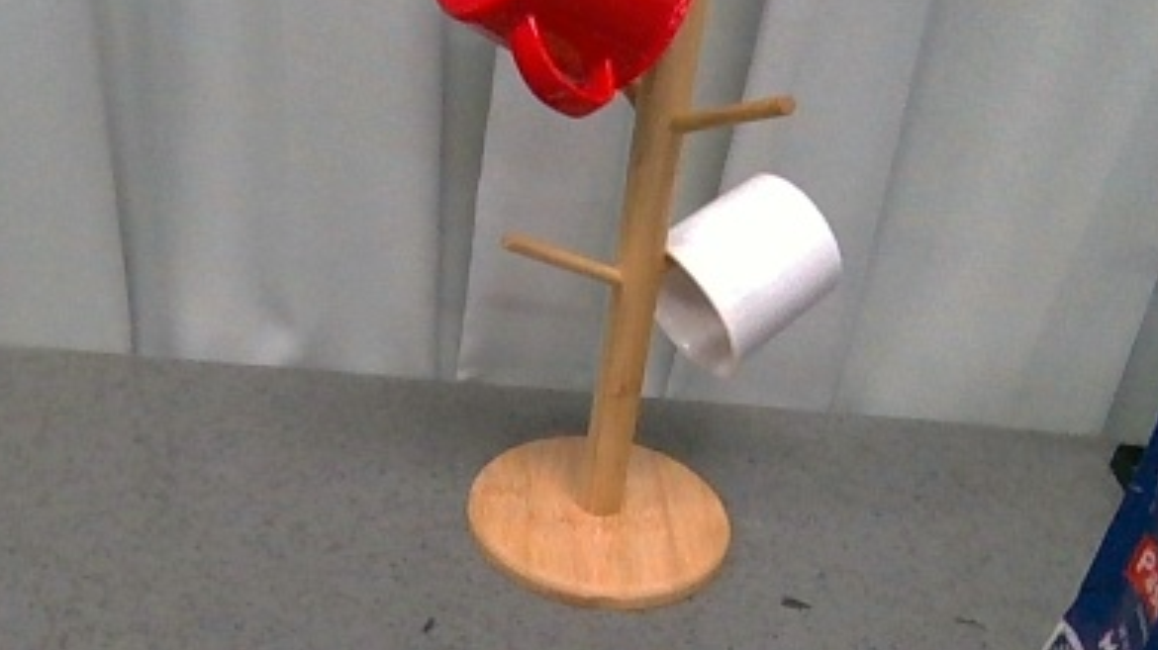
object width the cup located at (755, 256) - 0.063 meters.
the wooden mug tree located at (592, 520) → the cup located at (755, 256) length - 0.151 meters.
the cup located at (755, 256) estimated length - 0.089 meters.
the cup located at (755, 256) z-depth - 0.511 meters.
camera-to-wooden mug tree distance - 0.585 meters.
